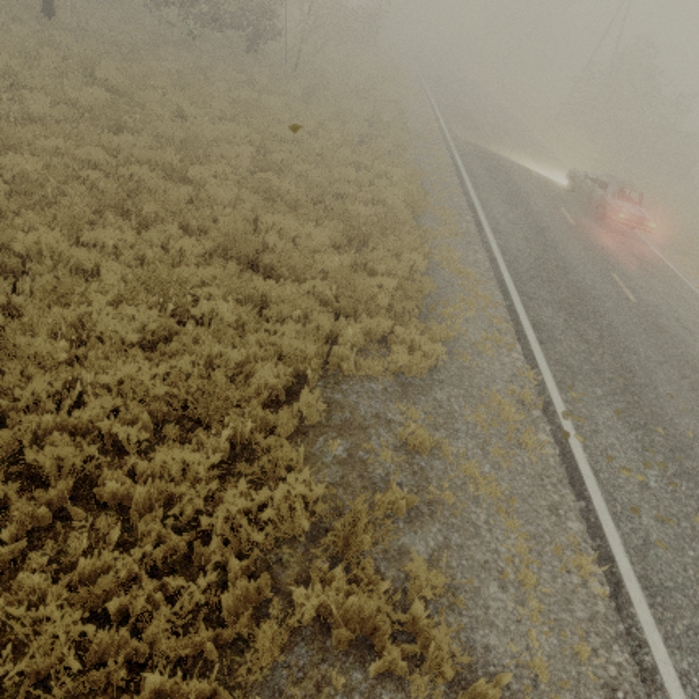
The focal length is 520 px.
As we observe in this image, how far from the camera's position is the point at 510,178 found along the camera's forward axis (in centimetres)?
1884

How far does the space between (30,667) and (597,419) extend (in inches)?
293

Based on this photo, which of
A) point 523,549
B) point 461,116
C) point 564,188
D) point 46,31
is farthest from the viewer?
point 461,116

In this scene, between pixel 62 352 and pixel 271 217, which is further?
pixel 271 217

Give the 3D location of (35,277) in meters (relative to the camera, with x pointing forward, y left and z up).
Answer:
(7.23, 4.15, 1.00)

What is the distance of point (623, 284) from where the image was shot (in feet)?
43.5

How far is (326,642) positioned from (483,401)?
427cm

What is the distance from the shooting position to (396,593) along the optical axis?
199 inches

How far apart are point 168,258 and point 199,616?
5347mm

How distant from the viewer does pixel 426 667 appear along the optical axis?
4.60 metres

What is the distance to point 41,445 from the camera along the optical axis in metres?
5.54

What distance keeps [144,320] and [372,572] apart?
4056 millimetres

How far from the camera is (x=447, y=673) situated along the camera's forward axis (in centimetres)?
437

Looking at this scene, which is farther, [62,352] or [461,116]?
[461,116]

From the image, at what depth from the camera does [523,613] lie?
5.31 meters

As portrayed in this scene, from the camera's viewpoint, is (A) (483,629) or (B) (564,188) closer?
(A) (483,629)

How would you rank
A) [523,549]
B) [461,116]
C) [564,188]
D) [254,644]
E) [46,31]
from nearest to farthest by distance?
[254,644] < [523,549] < [46,31] < [564,188] < [461,116]

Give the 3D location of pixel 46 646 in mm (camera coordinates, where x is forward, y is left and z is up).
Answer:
(4156, 2156, -2102)

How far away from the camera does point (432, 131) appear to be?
2206 centimetres

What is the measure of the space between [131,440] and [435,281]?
688cm

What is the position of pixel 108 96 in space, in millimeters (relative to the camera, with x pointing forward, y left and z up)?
(12147, 5586, 5945)
